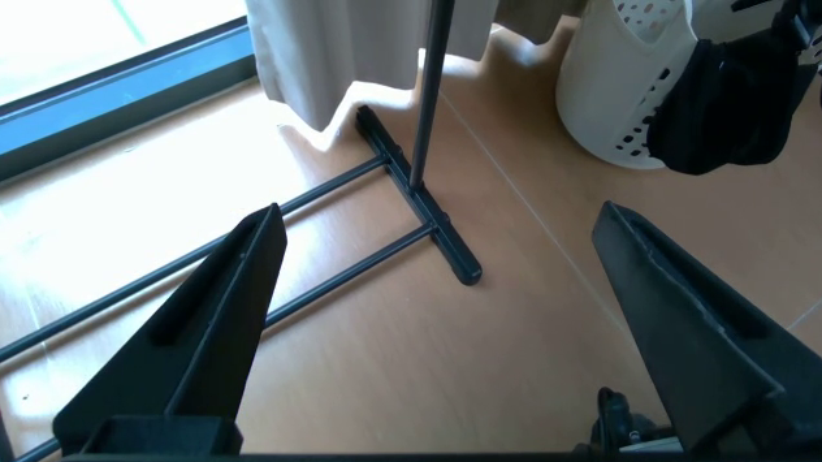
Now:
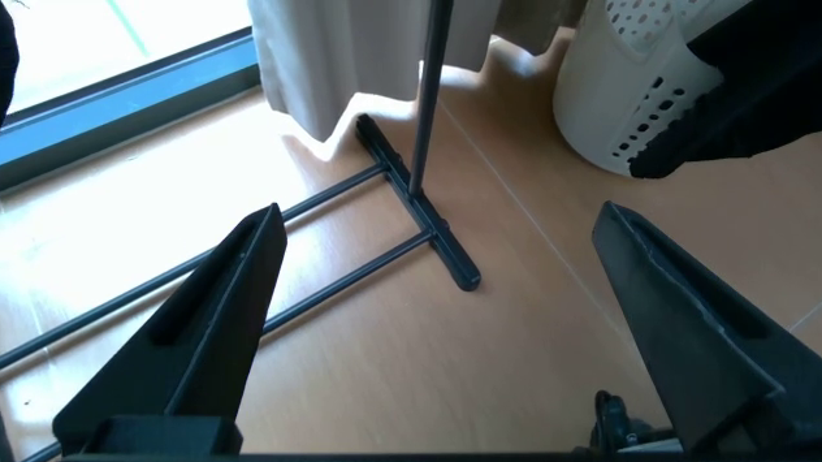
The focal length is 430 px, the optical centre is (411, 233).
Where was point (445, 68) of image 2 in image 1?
[446, 58]
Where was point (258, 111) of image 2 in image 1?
[256, 102]
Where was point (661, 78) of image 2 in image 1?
[668, 70]
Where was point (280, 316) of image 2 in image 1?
[280, 311]
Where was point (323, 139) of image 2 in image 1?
[320, 129]
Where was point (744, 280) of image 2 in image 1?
[748, 274]
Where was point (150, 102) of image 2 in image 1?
[145, 92]
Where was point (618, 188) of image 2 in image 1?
[620, 180]
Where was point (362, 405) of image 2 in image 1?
[362, 400]
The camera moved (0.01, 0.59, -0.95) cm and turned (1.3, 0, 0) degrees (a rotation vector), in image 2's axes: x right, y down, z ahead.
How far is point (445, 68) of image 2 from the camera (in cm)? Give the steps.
In image 1: (446, 58)
Lens distortion: small
With the camera's turn undone = (446, 58) rotated by (-1.3, 0, 0) degrees = (446, 69)
Disparity in x = 446 - 445 = 1 px, too small to triangulate
Depth by eye ~ 94.8 cm
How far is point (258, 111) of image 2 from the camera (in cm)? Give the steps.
In image 1: (256, 102)
Lens distortion: small
With the camera's turn undone = (256, 102) rotated by (-1.3, 0, 0) degrees = (257, 113)
Disparity in y = 113 - 111 = 2 px, too small to triangulate
Depth by eye ~ 87.9 cm
